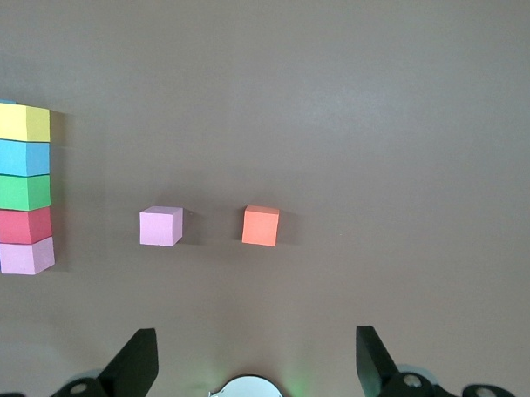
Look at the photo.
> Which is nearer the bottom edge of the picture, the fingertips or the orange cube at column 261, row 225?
The fingertips.
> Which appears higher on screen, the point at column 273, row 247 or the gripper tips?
The point at column 273, row 247.
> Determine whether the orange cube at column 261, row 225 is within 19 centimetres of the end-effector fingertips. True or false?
False.
